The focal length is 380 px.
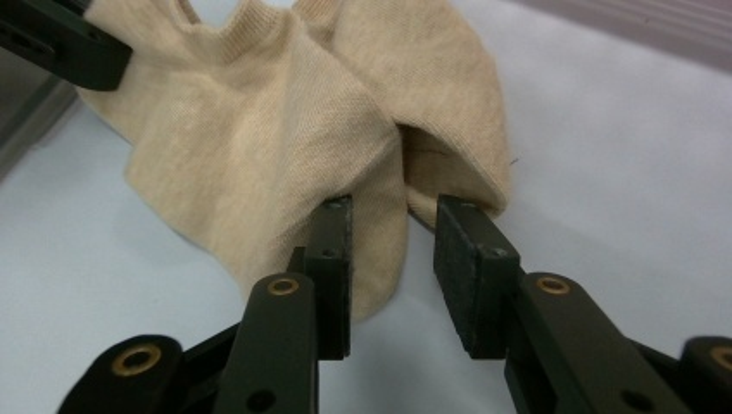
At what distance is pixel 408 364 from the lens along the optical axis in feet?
0.352

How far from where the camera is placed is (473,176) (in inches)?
3.58

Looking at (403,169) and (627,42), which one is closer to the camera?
(403,169)

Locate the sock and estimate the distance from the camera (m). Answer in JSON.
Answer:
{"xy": [285, 147], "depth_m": 0.095}

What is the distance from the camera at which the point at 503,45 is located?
13.4 centimetres

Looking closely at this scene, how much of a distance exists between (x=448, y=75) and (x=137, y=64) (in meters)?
0.113

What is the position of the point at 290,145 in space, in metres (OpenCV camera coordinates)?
(-0.018, -0.015, 0.091)

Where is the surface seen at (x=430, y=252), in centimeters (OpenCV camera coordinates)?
(1.8, 1.2, 10.1)

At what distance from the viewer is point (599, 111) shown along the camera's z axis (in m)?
0.119

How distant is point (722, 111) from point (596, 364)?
10.7 centimetres

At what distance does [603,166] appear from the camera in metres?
0.113

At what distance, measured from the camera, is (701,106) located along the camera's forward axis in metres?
0.112

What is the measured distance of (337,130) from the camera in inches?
3.42

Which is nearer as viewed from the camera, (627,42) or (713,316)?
(713,316)

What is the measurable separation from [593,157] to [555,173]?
1.2 cm

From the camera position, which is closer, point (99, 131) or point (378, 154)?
point (378, 154)

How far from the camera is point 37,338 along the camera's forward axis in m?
0.137

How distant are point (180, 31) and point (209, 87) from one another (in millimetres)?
21
